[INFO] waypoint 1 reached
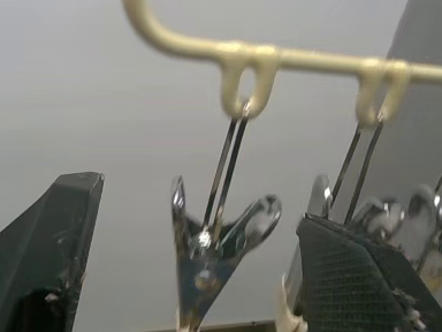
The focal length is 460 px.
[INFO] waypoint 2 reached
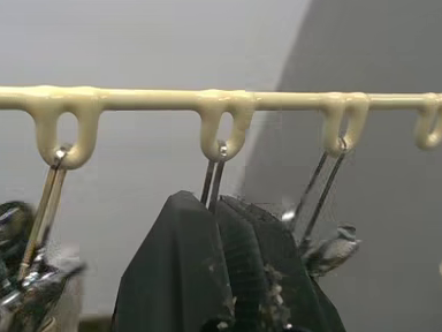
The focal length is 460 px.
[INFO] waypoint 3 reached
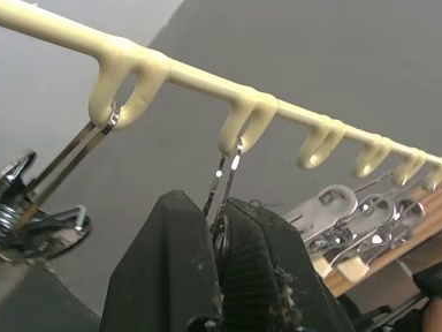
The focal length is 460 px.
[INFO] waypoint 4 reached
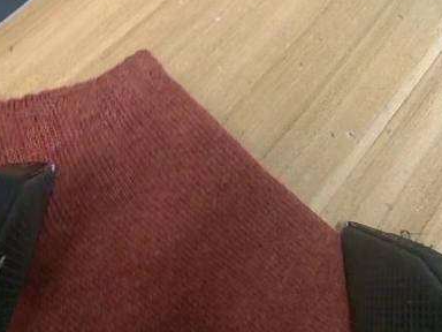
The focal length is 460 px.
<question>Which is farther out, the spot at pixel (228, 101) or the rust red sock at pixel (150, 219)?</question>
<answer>spot at pixel (228, 101)</answer>
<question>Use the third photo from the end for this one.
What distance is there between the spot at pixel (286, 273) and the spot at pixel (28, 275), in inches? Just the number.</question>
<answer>2.6</answer>
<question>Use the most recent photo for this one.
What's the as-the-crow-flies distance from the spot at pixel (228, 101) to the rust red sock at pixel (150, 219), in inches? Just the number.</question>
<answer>1.7</answer>
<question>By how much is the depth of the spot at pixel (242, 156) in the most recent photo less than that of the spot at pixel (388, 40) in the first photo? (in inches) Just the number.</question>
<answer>32.9</answer>
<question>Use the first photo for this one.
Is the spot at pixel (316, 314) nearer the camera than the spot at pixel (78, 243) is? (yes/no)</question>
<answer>No.</answer>
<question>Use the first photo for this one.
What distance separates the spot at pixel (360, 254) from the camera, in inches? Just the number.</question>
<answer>3.3</answer>
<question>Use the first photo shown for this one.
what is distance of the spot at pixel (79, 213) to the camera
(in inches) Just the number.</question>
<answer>3.0</answer>
